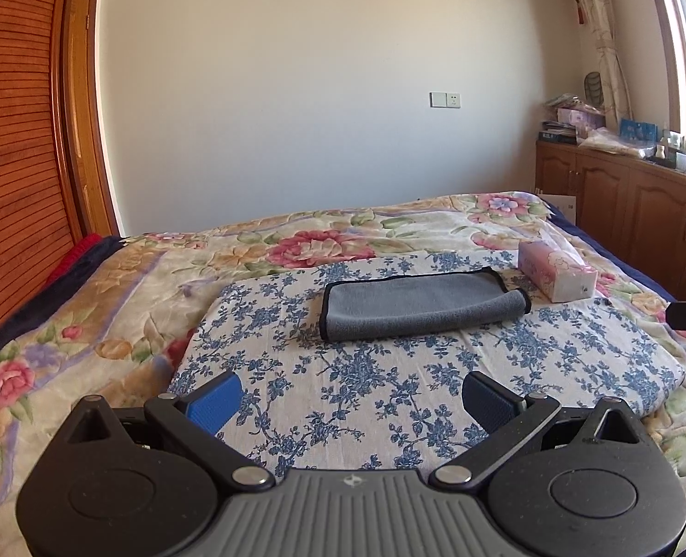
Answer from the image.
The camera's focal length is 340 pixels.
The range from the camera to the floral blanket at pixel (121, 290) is 638 mm.
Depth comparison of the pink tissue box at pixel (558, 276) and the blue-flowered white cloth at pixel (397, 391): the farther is the pink tissue box.
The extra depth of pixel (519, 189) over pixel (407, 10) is 425 mm.
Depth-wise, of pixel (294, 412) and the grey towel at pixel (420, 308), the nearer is pixel (294, 412).
